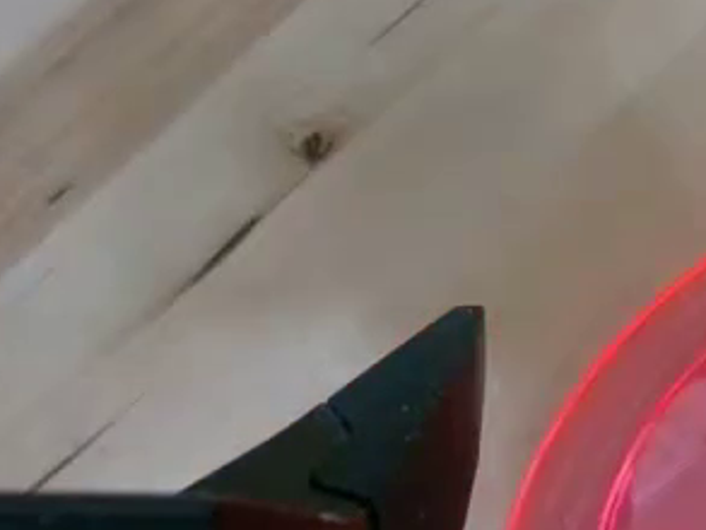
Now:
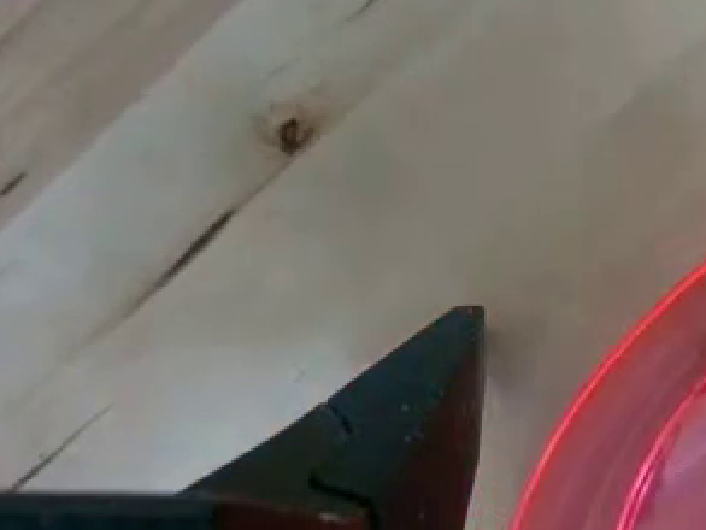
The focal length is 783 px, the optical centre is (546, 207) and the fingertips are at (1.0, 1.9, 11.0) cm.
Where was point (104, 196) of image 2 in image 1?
[142, 204]
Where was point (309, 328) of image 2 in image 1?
[326, 321]
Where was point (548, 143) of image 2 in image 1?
[539, 155]
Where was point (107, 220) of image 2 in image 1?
[145, 225]
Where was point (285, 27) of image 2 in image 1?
[311, 52]
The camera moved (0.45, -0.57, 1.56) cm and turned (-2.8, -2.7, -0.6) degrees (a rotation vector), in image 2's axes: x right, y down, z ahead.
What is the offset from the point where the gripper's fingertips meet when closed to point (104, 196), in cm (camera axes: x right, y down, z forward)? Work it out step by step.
Same point in image 1: (142, 204)
Lens distortion: small
With the camera's turn undone = (142, 204) rotated by (2.8, 2.7, 0.6) degrees = (187, 162)
Parallax in x = 187 − 104 = 83 px
Pixels from centre = 187 − 546 = -359 px
Depth = (focal length × move right − pixels from centre × move ahead) / parallax = (783 × 0.45 − (-359) × 1.56) / 83 = (352.35 − (-560.04)) / 83 = 912.39 / 83 = 11.0 cm
Right of the camera = (x − centre x) × depth / focal length = (104 − 546) × 11.0 / 783 = -6.2 cm
Down from the camera = (y − centre y) × depth / focal length = (196 − 207) × 11.0 / 783 = -0.2 cm
Offset = (right, down, depth) − fingertips = (-6.2, -0.2, 11.0) − (1.0, 1.9, 11.0) = (-7.2, -2.1, 0.0) cm
If I closed now, would that point be between the fingertips? no
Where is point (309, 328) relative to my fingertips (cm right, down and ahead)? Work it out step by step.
Same point in image 1: (326, 321)
Lens distortion: small
With the camera's turn undone = (326, 321) rotated by (2.8, 2.7, 0.6) degrees = (366, 279)
Parallax in x = 366 − 309 = 57 px
Pixels from centre = 366 − 546 = -180 px
Depth = (focal length × move right − pixels from centre × move ahead) / parallax = (783 × 0.45 − (-180) × 1.56) / 57 = (352.35 − (-280.8)) / 57 = 633.15 / 57 = 11.1 cm
Right of the camera = (x − centre x) × depth / focal length = (309 − 546) × 11.1 / 783 = -3.4 cm
Down from the camera = (y − centre y) × depth / focal length = (328 − 207) × 11.1 / 783 = 1.7 cm
Offset = (right, down, depth) − fingertips = (-3.4, 1.7, 11.1) − (1.0, 1.9, 11.0) = (-4.4, -0.2, 0.1) cm
If I closed now, would that point be between the fingertips? maybe
